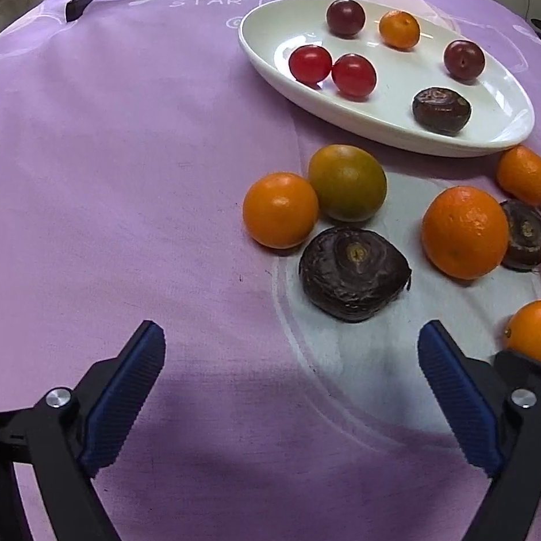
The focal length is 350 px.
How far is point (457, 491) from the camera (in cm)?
10.5
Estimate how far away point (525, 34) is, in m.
0.428
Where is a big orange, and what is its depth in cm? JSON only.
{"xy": [463, 228], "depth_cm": 14.6}
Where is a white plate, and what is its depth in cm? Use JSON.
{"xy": [274, 28], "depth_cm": 28.1}
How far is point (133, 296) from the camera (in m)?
0.147
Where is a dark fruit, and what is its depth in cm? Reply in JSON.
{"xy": [351, 272], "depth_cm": 14.3}
